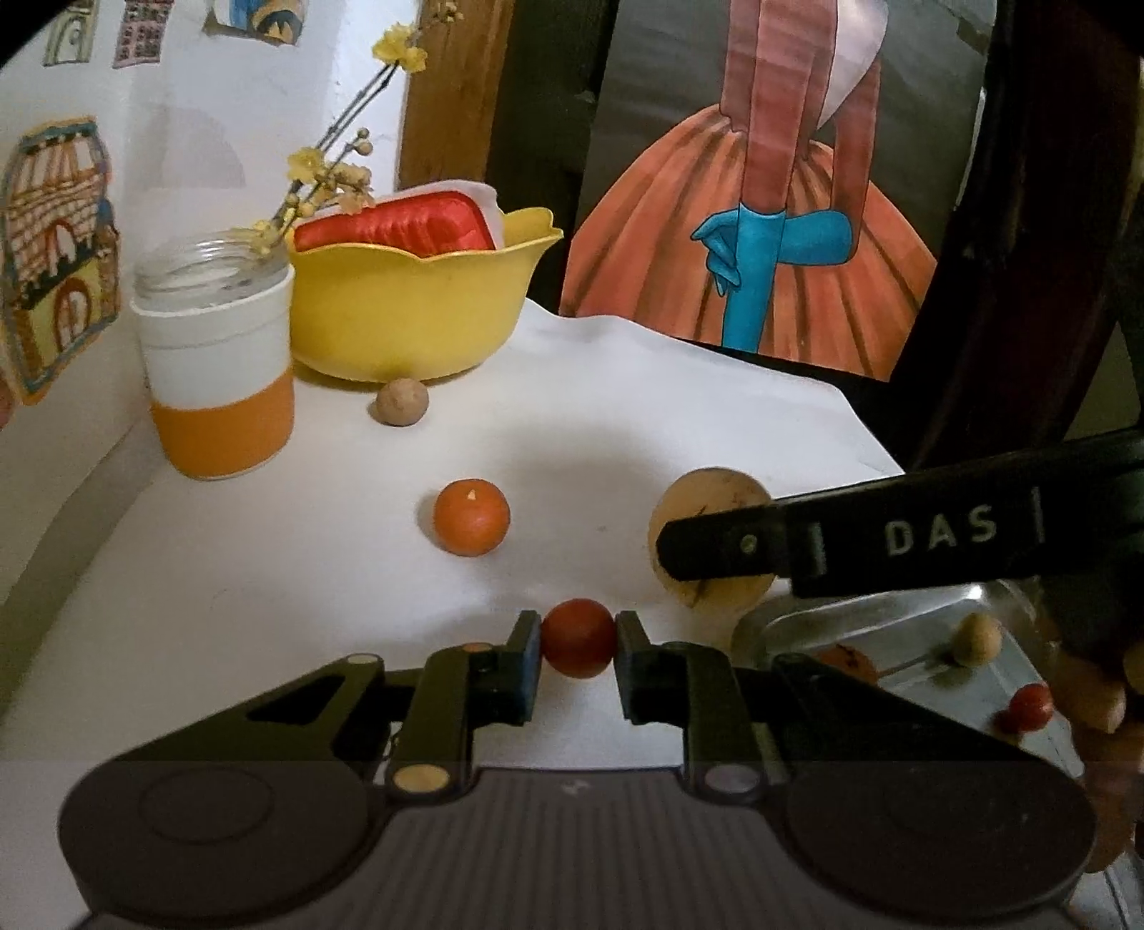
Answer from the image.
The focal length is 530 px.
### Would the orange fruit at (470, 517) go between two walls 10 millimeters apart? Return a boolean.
False

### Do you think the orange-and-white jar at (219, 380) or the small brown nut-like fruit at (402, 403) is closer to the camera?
The orange-and-white jar

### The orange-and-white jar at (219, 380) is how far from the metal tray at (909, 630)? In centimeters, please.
33.9 centimeters

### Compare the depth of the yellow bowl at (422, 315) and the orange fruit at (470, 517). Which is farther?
The yellow bowl

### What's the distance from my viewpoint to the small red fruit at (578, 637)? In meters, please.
0.137 meters

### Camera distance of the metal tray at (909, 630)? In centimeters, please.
21.5 centimeters

